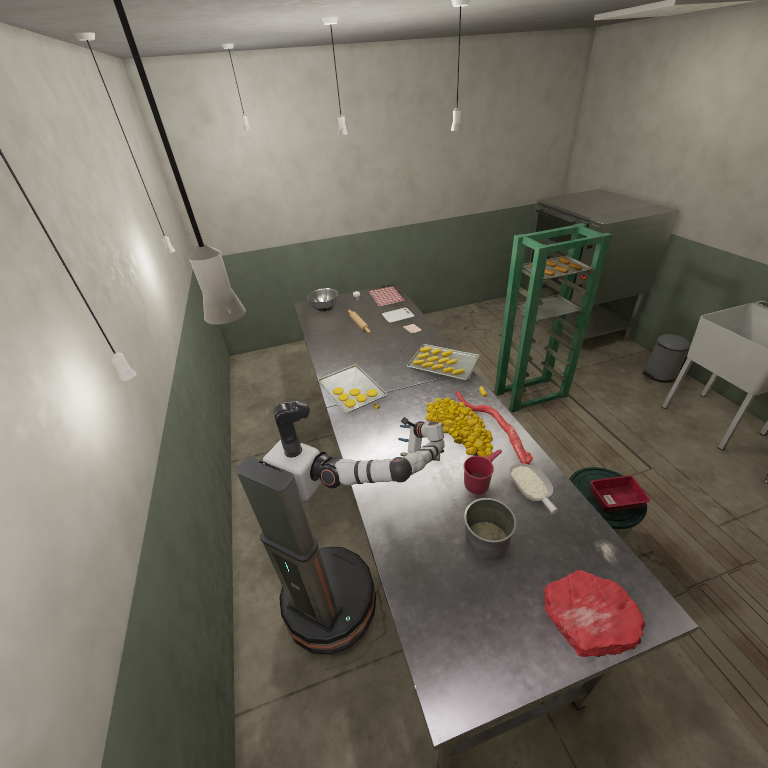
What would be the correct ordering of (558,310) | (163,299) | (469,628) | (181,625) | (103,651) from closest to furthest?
(103,651), (469,628), (181,625), (163,299), (558,310)

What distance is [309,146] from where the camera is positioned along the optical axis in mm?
3589

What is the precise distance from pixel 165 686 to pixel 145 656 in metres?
0.17

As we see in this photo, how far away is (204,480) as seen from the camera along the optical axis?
236.9 centimetres

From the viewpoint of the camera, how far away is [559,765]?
1.70m

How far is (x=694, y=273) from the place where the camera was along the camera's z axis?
341.4 centimetres

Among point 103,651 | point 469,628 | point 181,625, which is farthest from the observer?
point 181,625

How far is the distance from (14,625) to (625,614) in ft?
5.50

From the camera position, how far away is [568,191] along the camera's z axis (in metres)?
4.55

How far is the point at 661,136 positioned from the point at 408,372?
310.6cm

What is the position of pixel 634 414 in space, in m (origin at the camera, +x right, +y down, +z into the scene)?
(2.084, 0.254, 3.332)

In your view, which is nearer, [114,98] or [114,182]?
[114,182]

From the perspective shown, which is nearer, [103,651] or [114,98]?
[103,651]

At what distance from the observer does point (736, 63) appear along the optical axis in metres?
2.79

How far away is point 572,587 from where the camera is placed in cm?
142.9

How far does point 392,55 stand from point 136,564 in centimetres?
406.8

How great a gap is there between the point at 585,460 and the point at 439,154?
3153 mm

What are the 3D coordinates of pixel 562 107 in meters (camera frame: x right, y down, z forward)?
(1.814, -2.810, 4.069)

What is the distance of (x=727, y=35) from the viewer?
280.5 cm

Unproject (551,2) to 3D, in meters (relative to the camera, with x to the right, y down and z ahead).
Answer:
(0.826, -1.882, 1.975)

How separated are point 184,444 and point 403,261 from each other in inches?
124.28

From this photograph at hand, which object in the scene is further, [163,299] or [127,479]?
[163,299]

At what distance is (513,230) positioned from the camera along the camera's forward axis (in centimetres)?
468.9
